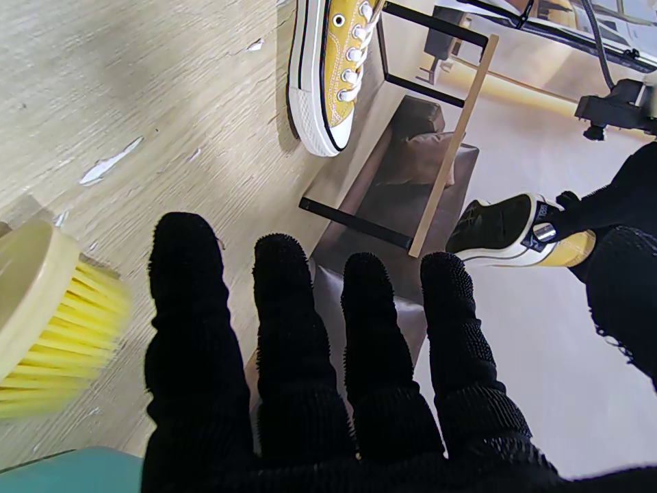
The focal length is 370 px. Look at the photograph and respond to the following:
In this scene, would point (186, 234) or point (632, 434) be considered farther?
point (632, 434)

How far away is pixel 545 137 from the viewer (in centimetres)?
79.0

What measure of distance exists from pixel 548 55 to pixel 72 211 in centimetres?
116.2

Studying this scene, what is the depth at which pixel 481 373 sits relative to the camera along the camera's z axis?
0.098m

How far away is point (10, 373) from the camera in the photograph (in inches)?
6.79

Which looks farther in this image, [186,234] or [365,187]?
[365,187]

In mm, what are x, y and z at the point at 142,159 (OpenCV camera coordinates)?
(-105, -50, 228)

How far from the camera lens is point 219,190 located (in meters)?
0.317

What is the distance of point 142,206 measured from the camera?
24.2cm

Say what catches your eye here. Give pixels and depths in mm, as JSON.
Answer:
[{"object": "cream yellow-bristled brush", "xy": [12, 322], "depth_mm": 151}]

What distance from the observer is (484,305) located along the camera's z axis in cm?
57.6

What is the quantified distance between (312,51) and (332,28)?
0.024 m

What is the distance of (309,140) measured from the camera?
38.0cm

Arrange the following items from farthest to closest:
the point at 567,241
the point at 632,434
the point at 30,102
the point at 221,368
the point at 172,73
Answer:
1. the point at 632,434
2. the point at 567,241
3. the point at 172,73
4. the point at 30,102
5. the point at 221,368

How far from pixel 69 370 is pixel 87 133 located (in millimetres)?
115

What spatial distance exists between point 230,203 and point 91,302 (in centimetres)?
15.8

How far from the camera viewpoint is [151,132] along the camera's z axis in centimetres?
22.5

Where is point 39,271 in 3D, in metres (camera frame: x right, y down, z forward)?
(-0.110, 0.010, 0.158)
